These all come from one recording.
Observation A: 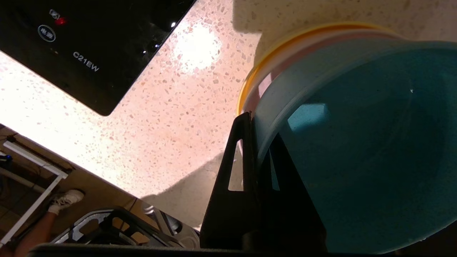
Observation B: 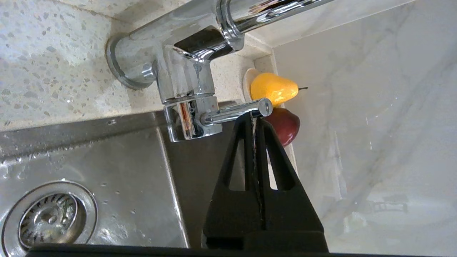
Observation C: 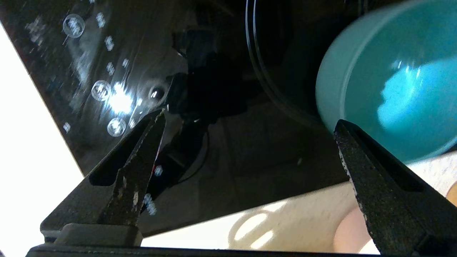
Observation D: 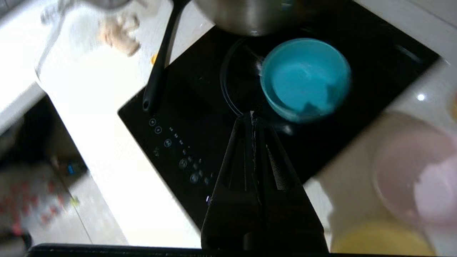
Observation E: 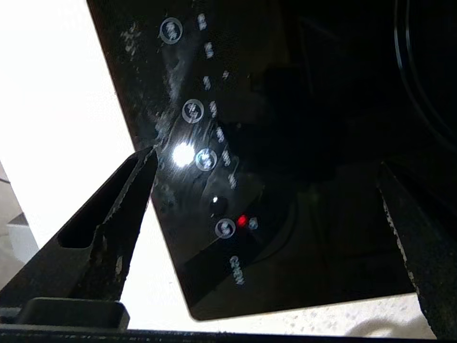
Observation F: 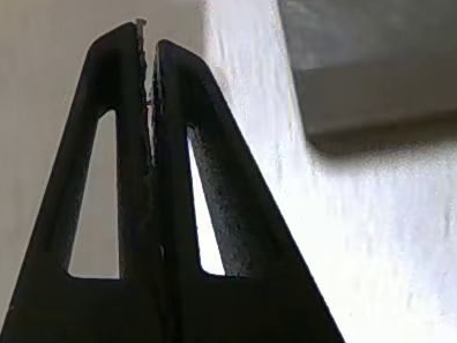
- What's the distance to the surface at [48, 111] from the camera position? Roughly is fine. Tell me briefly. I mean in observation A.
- Roughly 229 mm from the viewpoint.
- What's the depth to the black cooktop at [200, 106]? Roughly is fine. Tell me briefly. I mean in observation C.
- Roughly 190 mm.
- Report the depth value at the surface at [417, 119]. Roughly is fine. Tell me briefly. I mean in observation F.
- It's roughly 372 mm from the lens.
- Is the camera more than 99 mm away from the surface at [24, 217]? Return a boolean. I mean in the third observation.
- true
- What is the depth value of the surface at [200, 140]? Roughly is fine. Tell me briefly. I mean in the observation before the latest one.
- It's roughly 190 mm from the lens.
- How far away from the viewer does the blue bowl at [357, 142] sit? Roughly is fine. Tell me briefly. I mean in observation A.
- About 169 mm from the camera.
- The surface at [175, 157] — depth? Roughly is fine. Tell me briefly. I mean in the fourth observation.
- 380 mm or so.
